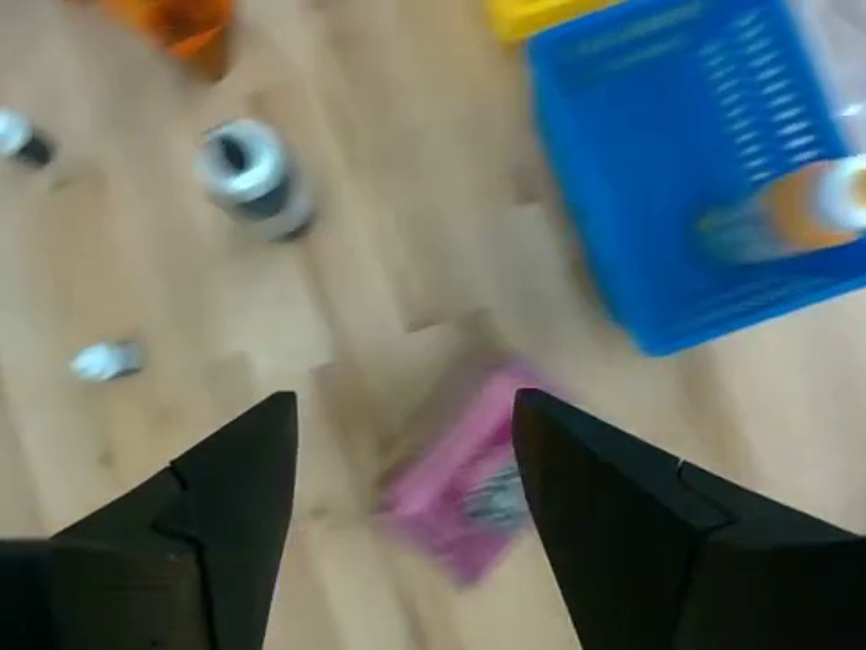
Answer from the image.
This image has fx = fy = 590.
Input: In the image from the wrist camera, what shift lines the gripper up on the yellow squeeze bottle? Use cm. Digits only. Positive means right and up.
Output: (16.4, 2.4)
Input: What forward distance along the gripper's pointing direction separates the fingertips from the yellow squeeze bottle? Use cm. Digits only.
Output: 11.8
